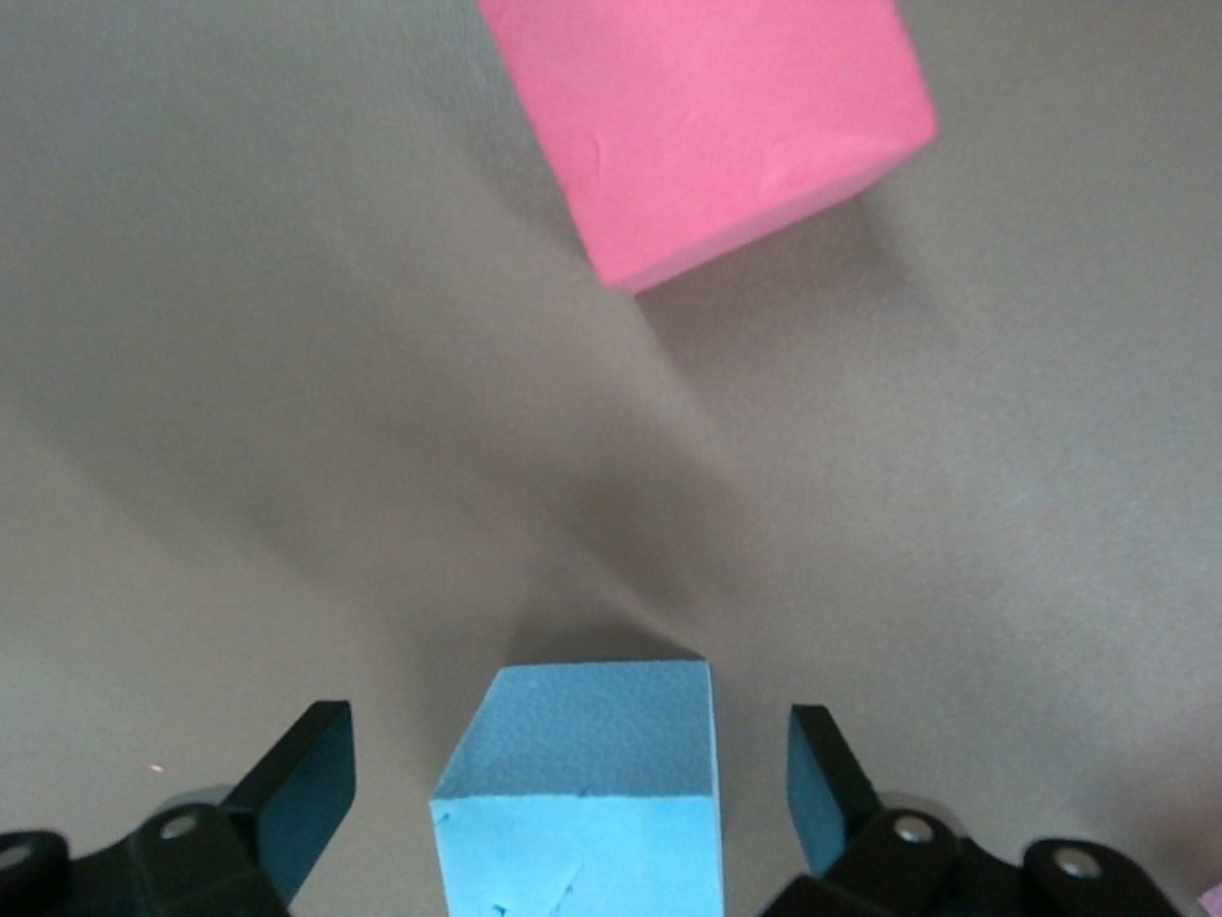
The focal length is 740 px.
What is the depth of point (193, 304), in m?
0.199
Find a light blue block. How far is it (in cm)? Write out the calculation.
Pixel: (583, 793)
Opposite edges: (432, 798), (718, 786)
Size in the image = √((718 - 432)² + (798 - 786)²) = 286 px
True size ≈ 6.0 cm
Distance = focal length · true size / size in the image = 740 · 6.0 / 286 = 15.5 cm
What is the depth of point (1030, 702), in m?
0.198
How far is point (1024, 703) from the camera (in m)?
0.198
